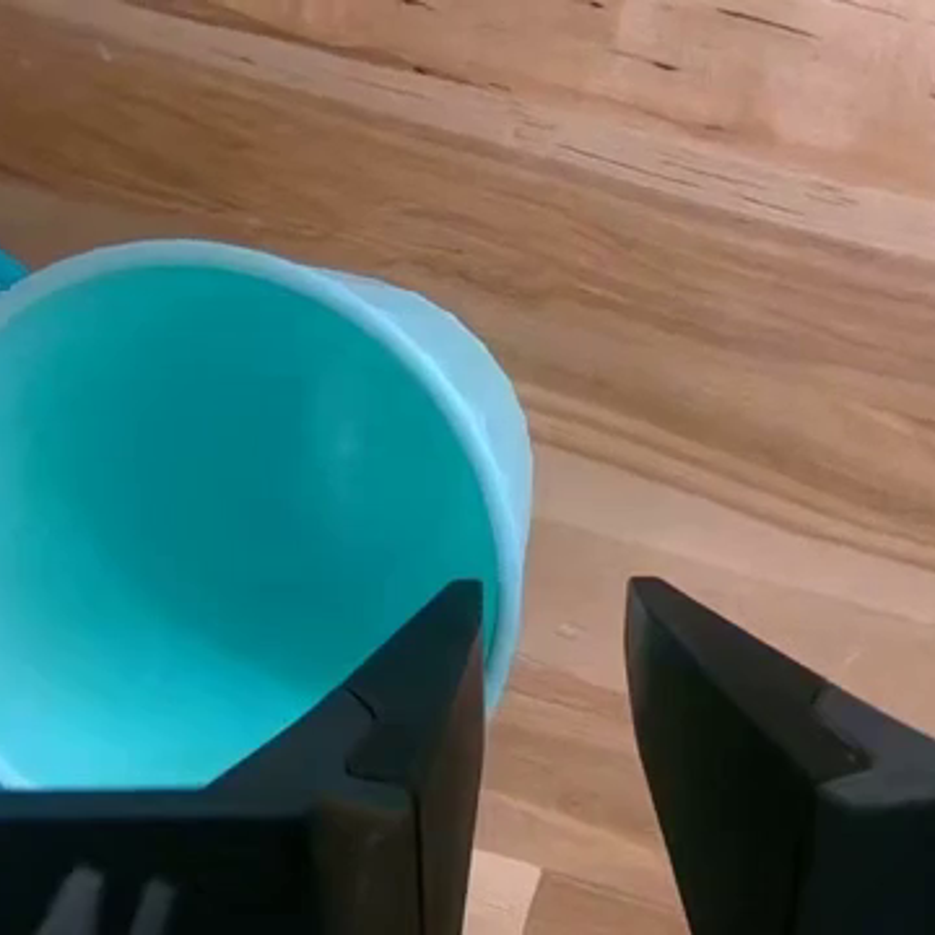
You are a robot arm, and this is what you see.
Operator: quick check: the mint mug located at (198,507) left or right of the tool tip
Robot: left
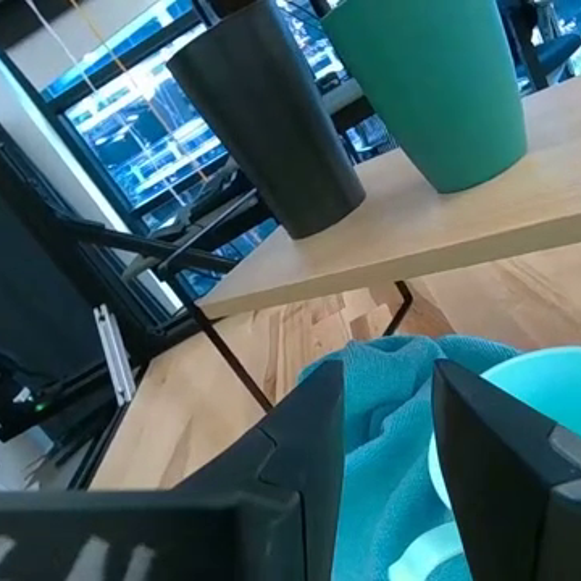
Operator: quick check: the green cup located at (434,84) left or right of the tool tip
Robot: right
